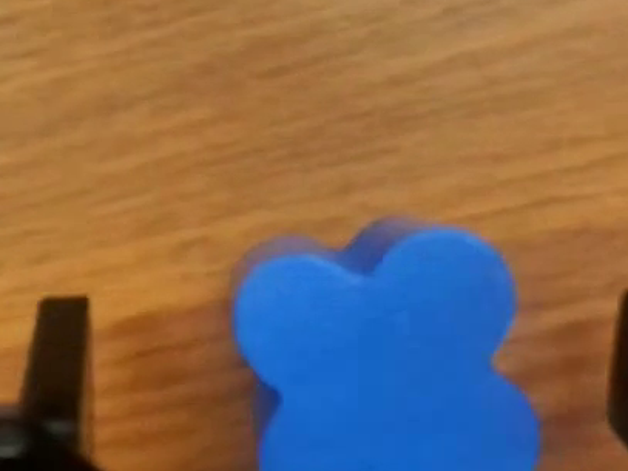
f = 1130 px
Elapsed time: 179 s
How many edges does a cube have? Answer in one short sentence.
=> A cube has twelve edges.
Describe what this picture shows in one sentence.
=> A blue block with rounded lobes sits on a wood-grain surface, with dark gripper fingers at the left and right edges.
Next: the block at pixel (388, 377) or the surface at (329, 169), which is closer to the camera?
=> block at pixel (388, 377)
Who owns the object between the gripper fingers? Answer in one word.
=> Unknown
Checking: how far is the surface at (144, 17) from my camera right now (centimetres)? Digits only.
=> 18.3
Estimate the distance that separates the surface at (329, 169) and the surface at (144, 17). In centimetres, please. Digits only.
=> 3.9
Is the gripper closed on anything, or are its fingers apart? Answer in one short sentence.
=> The gripper's fingers are apart and not closed on anything.
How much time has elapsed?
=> 179 seconds
